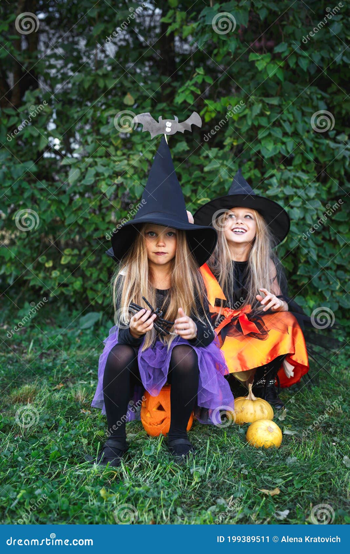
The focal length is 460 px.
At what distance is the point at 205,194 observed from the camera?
3.68 metres

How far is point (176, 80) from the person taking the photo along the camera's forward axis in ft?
13.9

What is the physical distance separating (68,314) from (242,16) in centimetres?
289

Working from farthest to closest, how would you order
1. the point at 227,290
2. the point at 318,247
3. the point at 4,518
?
the point at 318,247 → the point at 227,290 → the point at 4,518

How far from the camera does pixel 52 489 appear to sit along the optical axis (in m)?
1.83

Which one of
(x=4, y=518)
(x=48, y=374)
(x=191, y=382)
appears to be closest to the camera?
(x=4, y=518)

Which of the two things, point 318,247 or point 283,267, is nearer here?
point 283,267

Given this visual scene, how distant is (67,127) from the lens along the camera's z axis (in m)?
4.08

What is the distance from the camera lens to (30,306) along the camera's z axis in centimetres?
456

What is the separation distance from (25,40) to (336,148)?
129 inches

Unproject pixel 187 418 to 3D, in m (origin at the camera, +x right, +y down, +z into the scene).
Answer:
(0.06, 0.66, 2.16)

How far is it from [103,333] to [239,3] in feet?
8.95

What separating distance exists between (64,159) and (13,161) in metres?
0.68

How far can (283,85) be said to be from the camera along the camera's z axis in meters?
3.53

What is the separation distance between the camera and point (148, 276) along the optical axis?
2334 mm

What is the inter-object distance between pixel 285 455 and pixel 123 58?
3.43m

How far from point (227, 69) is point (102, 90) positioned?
1117 millimetres

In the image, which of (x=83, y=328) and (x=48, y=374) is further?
(x=83, y=328)

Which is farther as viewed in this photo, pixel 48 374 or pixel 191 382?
pixel 48 374

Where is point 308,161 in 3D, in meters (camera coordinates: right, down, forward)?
(1.08, -0.94, 3.76)

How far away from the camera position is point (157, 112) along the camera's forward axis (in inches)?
152

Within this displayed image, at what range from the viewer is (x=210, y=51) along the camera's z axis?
3.93 meters

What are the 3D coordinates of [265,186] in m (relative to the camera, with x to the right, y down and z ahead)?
(0.72, -0.72, 3.68)
